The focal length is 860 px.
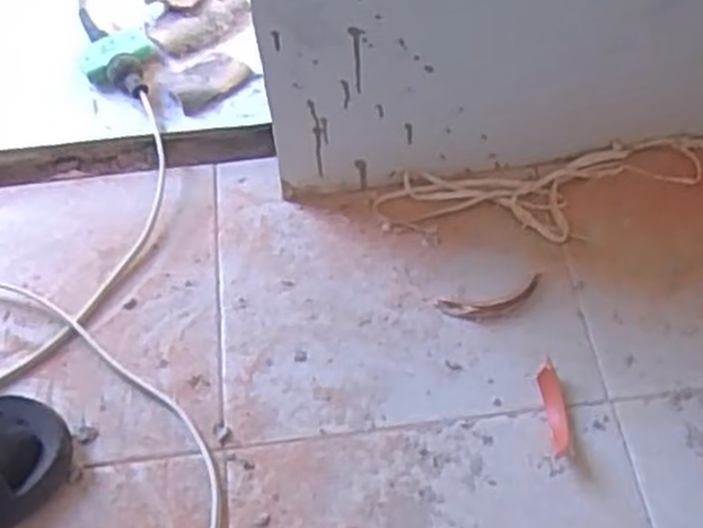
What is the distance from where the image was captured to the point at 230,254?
2.590 feet

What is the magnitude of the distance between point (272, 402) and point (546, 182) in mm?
334

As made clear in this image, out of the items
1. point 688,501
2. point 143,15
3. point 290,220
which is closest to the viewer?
point 688,501

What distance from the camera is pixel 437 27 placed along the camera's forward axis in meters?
0.683

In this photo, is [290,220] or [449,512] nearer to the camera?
[449,512]

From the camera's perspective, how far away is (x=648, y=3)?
72.2 centimetres

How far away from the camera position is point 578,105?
0.797 m

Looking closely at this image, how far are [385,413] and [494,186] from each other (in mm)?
259

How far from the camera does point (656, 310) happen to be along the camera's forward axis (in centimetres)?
72.3

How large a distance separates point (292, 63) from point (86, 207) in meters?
0.282

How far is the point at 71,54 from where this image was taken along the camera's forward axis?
5.130ft

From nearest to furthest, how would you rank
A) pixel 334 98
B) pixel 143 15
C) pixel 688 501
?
pixel 688 501, pixel 334 98, pixel 143 15

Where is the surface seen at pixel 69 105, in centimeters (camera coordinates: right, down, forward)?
(-54.2, -30.5, 165.8)

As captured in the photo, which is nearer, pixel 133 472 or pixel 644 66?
pixel 133 472

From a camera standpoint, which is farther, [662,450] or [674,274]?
[674,274]

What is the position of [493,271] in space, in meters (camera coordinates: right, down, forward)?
(0.124, 0.006, 0.743)

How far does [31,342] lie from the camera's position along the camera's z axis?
2.409 feet

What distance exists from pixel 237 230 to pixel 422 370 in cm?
23.0

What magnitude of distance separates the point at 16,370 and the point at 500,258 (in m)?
0.423

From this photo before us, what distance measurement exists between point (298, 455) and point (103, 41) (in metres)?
0.523

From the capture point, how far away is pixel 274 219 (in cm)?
80.7

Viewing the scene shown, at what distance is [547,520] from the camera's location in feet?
2.020

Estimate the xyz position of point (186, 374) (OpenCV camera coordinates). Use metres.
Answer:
(-0.135, 0.091, 0.703)
